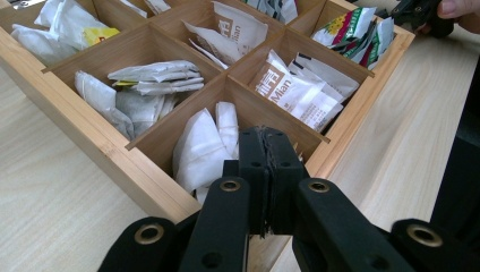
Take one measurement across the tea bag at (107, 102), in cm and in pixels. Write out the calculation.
Real span ≈ 4.5 cm
Edges: (75, 73), (133, 125)
Apparent span = √((133 - 75)² + (125 - 73)²) = 78 px
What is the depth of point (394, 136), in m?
0.236
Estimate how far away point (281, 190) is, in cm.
8.2
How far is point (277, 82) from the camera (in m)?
0.175
